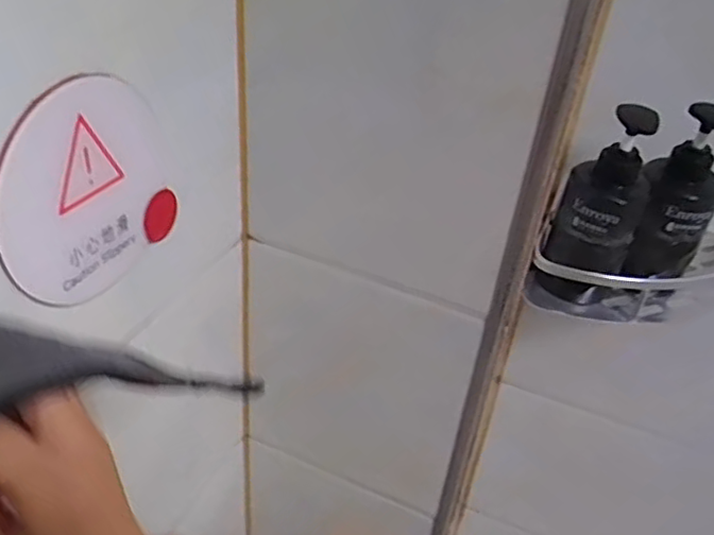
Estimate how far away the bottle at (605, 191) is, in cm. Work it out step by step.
Edges: (640, 105), (566, 300)
Actual size ≈ 18.1 cm
Size in pixels = √((640 - 566)² + (300 - 105)²) = 209 px
Focal length ≈ 660 px
Distance from the camera = focal length · actual size / size in pixels = 660 · 18.1 / 209 = 57.2 cm
